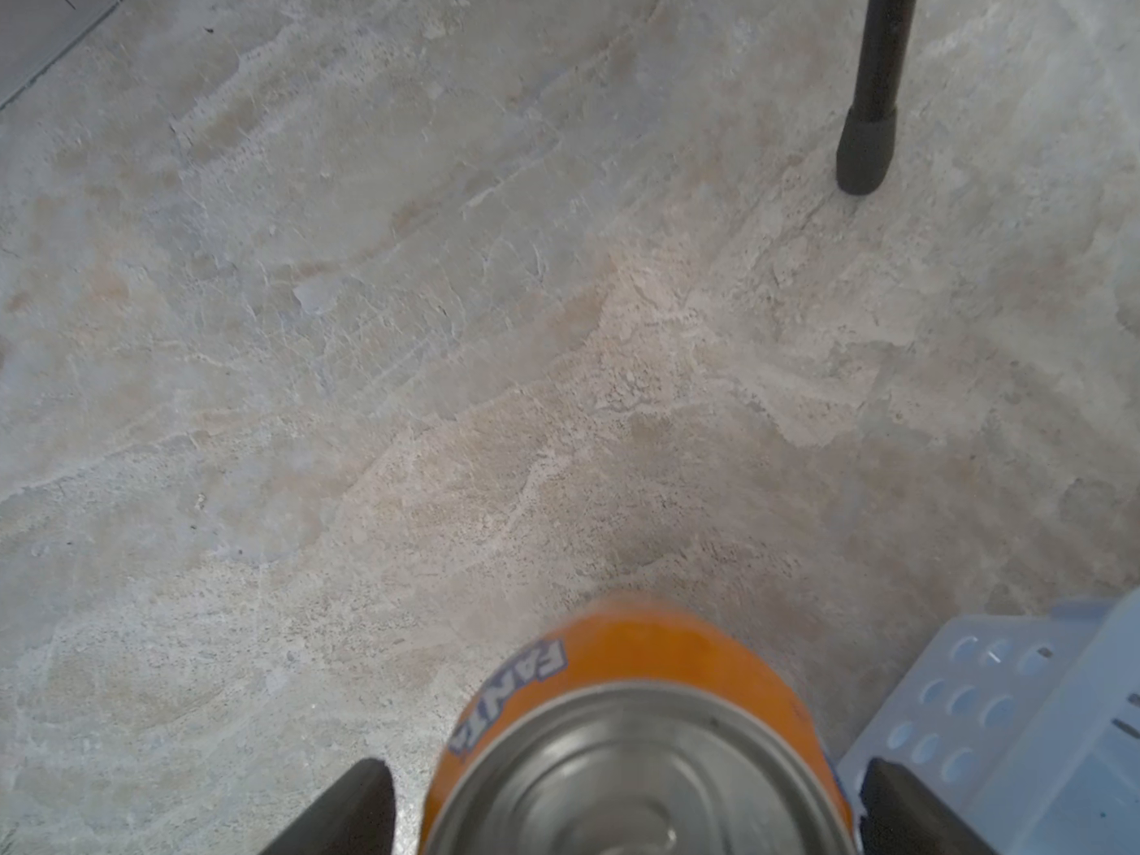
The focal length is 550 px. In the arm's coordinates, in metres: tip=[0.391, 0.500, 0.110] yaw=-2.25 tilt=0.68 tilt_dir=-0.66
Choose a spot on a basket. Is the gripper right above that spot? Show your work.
Basket: at (1094, 674)
Spot straight below the gripper: (631, 699)
Gap right in the image ≈ 0.084 m
Gap up in the image ≈ 0.019 m
Image right, in the arm's axes = (cos(yaw), sin(yaw)) = (cos(-2.25), sin(-2.25)) = (-0.628, -0.778)
Image up, in the arm's axes = (-sin(yaw), cos(yaw)) = (0.778, -0.628)
Move = gap right × image right + gap up × image up = 0.084 × (-0.628, -0.778) + 0.019 × (0.778, -0.628) = (-0.038, -0.077) m
Target = tip + move = (0.391, 0.500) + (-0.038, -0.077) = (0.353, 0.423) m
Length of the move = √((-0.038)² + (-0.077)²) = 0.086 m
Lined up (within 0.02 m)? 0.086 ≥ 0.02, so no
